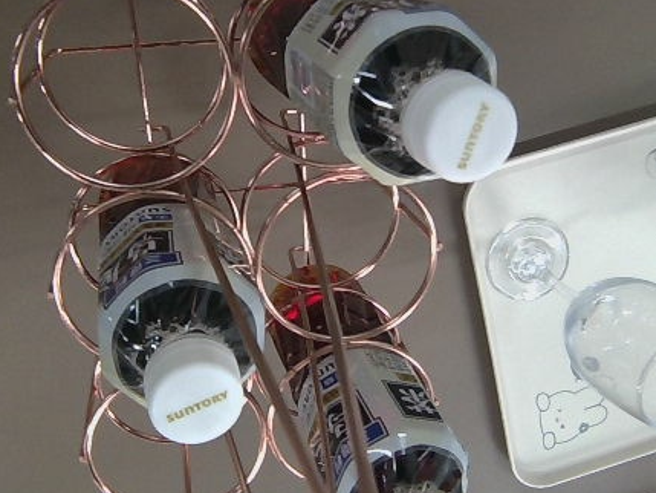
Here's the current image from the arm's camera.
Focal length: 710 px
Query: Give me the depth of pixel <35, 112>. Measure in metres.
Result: 0.499 m
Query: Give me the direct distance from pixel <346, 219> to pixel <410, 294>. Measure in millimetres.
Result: 90 mm
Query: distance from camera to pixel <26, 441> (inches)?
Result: 22.8 in
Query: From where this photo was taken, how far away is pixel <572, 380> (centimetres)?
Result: 67.0 cm
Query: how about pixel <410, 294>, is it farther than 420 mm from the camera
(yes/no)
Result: yes
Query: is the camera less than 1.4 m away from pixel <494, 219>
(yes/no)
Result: yes
